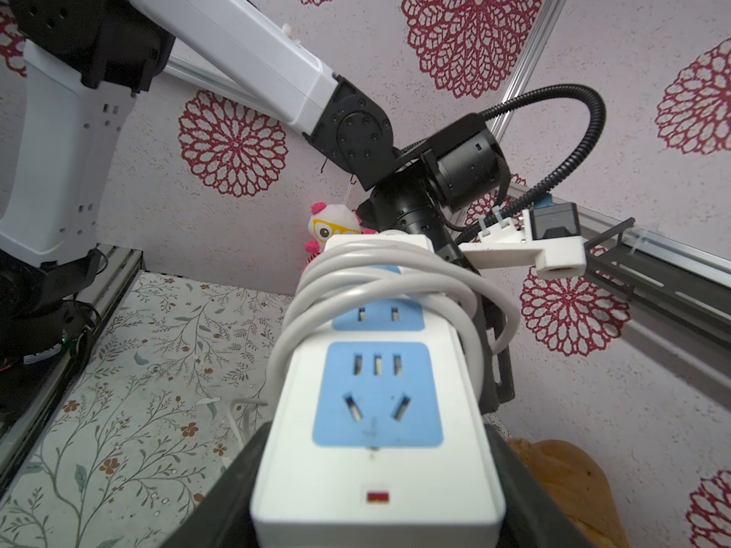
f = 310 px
Q1. In three-dimensional space, how far apart are the spot at (102, 399) and the spot at (692, 215)? Report lengths in cm. Round it. Reply in plain English.
A1. About 86cm apart.

Q2. I want the one farther from the camera, the spot at (102, 399) or the spot at (124, 493). Reply in plain English.
A2. The spot at (102, 399) is more distant.

Q3. Tell me which of the spot at (592, 307) and the spot at (254, 502) sits nearer to the lens. Reply in plain English.
A3. The spot at (254, 502) is closer.

Q4. How far from the camera would you say the spot at (692, 215) is? Report lengths in cm. Round it. Reply in plain English.
A4. Roughly 45cm from the viewpoint.

Q5. Depth reading at the spot at (103, 58)? Report lengths in cm. Round it. Reply in plain English.
A5. About 26cm from the camera.

